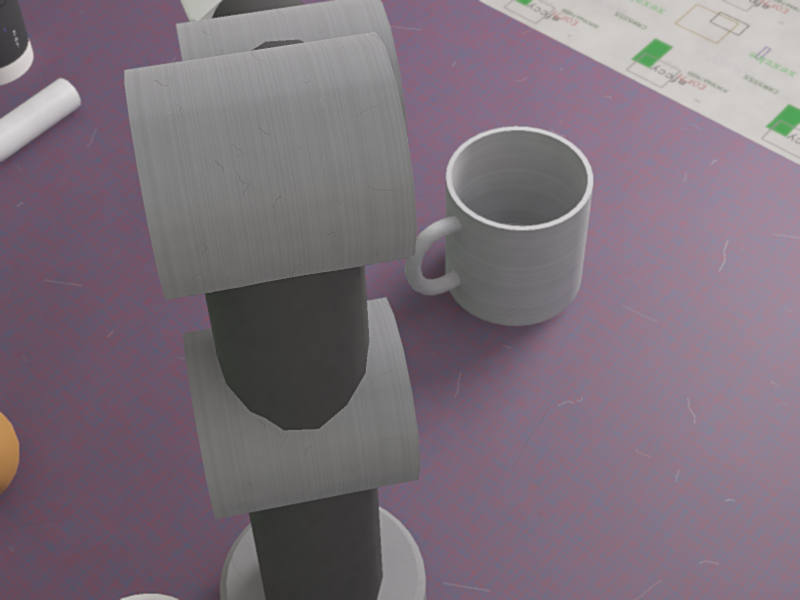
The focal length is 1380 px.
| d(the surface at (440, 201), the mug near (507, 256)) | 136 millimeters |
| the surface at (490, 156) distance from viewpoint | 892 millimeters |
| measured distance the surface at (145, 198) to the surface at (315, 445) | 161 millimeters |
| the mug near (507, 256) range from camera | 841 millimeters |
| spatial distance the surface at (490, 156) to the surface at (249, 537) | 298 millimeters |
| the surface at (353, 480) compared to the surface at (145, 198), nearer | the surface at (145, 198) |
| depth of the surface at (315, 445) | 579 millimeters |
